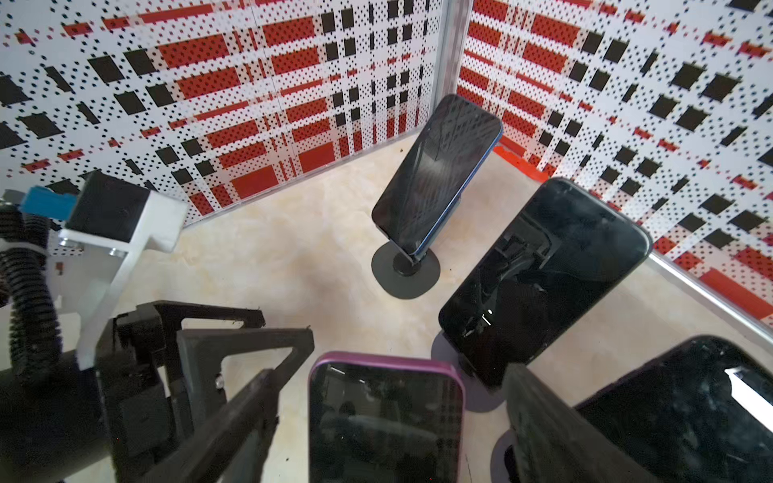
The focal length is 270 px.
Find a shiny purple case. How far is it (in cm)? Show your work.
Position in the image: (385, 422)
Opposite edges: (308, 417), (462, 417)
Span in pixels = 462 - 308 = 154 px
Physical span ~ 6.9 cm
Depth = focal length * physical span / span in pixels = 270 * 6.9 / 154 = 12.1 cm
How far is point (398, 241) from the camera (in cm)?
28.3
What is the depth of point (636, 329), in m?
0.30
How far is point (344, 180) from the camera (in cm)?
43.6
